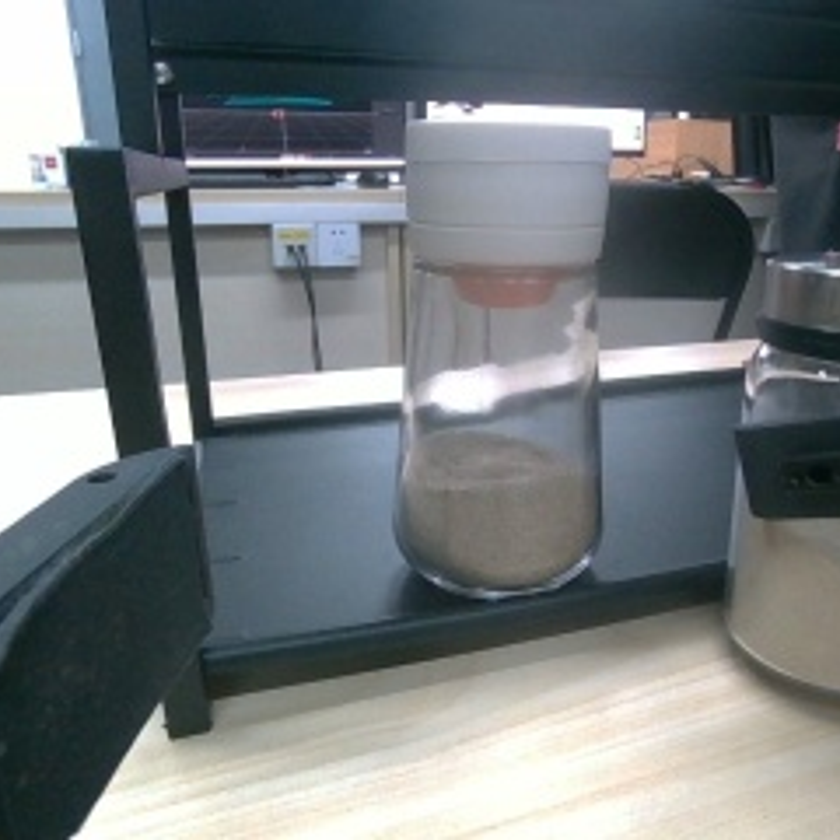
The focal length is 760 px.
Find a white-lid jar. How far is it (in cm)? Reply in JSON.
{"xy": [498, 351], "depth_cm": 23.6}
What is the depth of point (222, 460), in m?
0.404
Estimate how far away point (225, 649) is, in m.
0.228
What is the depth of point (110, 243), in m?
0.169
